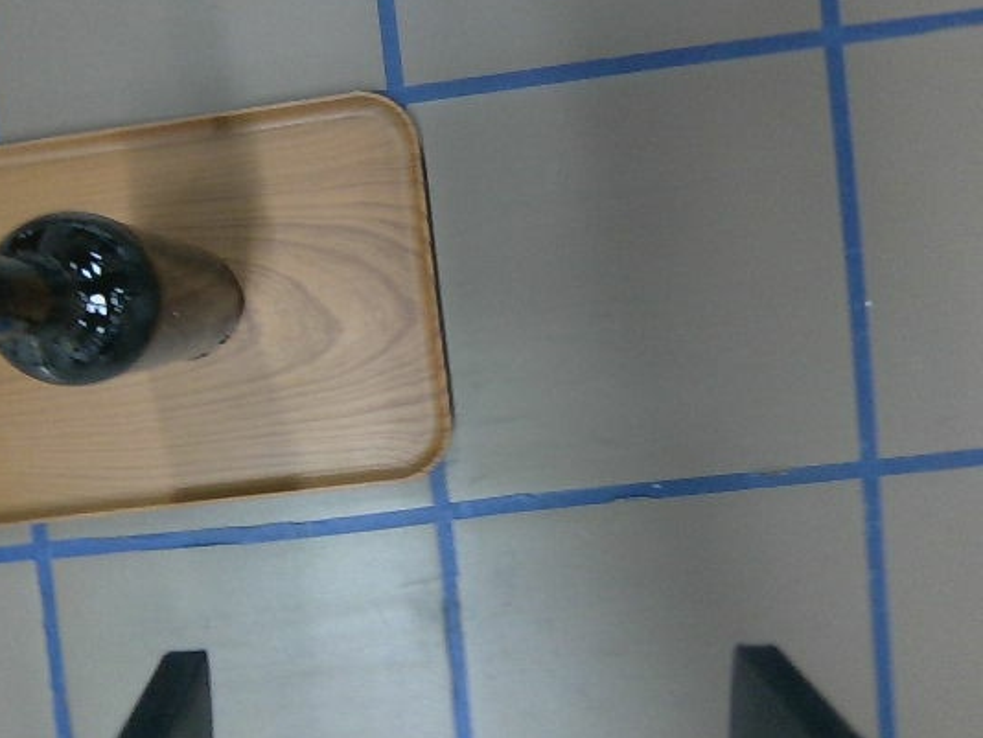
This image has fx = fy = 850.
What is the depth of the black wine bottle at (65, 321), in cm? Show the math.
Real size ≈ 6.7 cm
Edges: (41, 218), (80, 383)
Size in pixels = √((80 − 41)² + (383 − 218)²) = 170 px
Distance from the camera = focal length × real size / size in pixels = 850 × 6.7 / 170 = 33.5 cm
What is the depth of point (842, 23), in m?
0.466
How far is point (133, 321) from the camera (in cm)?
33.8
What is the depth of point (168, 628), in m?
0.511
